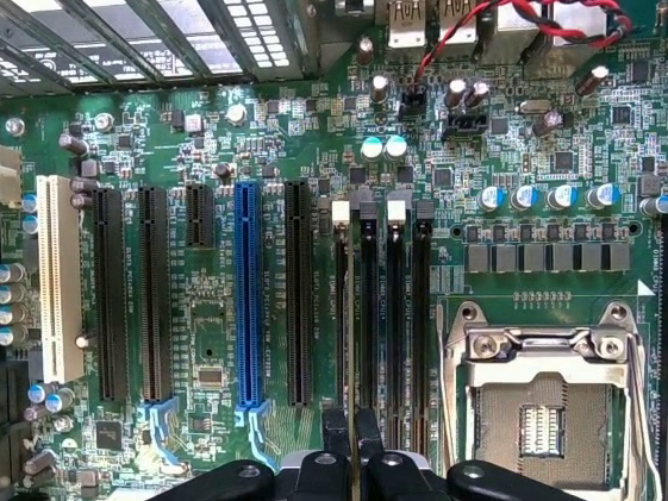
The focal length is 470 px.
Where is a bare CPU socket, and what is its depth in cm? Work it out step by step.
Position in the image: (544, 417)
Edge pixels: (442, 409), (641, 409)
Size in the image = 641 - 442 = 199 px
Actual size ≈ 7.6 cm
Distance = focal length · actual size / size in the image = 470 · 7.6 / 199 = 17.9 cm
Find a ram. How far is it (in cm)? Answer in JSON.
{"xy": [347, 333], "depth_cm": 18.6}
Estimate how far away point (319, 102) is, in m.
0.190
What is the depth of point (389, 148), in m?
0.179
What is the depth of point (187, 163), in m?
0.197
